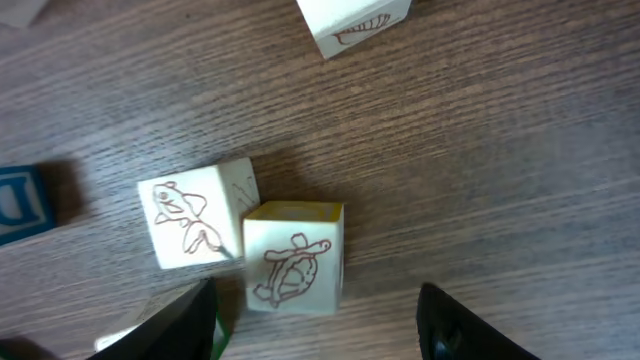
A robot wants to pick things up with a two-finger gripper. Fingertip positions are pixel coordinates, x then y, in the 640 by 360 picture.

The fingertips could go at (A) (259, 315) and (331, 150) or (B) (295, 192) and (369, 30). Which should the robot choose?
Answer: A

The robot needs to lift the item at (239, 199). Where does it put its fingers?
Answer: [[234, 289], [284, 153]]

